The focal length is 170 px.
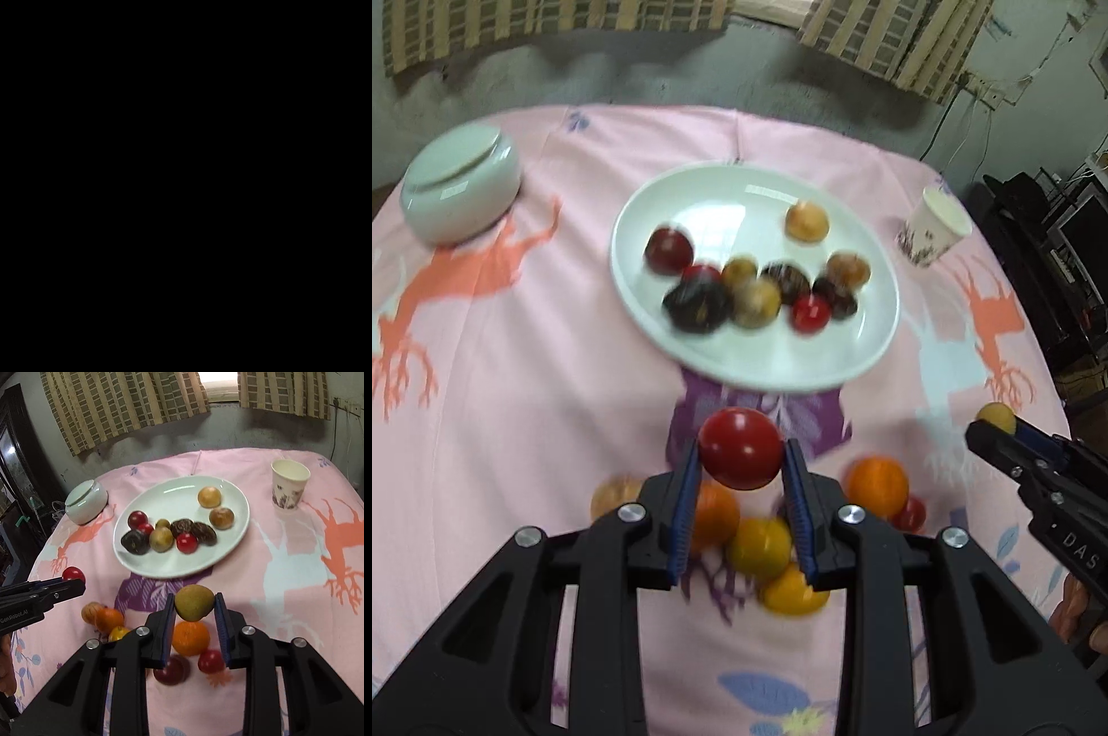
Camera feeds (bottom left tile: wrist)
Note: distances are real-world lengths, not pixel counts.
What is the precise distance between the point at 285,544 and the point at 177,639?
0.21 m

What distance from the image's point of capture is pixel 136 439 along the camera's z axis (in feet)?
2.79

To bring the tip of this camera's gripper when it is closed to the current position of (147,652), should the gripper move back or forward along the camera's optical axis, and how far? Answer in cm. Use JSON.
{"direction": "back", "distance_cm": 6.1}

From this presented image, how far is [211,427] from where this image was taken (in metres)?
0.74

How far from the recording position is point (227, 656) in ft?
0.21

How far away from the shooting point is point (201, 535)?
25.1 centimetres

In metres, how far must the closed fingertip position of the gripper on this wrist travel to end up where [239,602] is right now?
0.11

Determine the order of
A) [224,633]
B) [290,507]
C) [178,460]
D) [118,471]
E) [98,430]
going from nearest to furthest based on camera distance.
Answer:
[224,633] → [290,507] → [178,460] → [118,471] → [98,430]

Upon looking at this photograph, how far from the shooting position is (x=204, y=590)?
0.11 meters

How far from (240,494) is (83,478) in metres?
1.31

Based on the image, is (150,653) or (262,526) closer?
(150,653)

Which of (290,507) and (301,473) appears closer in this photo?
(301,473)

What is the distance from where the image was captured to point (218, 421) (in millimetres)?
697

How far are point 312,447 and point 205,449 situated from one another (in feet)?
2.14

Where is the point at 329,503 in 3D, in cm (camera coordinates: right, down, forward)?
(29.4, -10.5, 24.2)

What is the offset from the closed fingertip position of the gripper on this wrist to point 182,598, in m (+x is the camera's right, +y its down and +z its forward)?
(-0.012, -0.009, -0.021)

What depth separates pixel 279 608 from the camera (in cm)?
19.0

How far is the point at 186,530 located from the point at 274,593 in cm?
16.6

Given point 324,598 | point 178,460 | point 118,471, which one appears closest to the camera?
point 324,598

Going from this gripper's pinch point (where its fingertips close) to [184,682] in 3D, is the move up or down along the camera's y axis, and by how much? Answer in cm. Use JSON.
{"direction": "down", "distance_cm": 12.3}

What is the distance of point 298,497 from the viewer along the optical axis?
0.24 m

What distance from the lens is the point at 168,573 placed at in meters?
0.23

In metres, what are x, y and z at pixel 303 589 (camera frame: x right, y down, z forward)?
(0.165, 0.050, 0.189)

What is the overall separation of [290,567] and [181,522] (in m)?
0.19

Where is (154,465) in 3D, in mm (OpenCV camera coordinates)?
(-93, -283, 497)

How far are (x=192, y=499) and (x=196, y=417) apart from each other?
701mm

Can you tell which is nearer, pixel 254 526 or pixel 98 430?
pixel 254 526
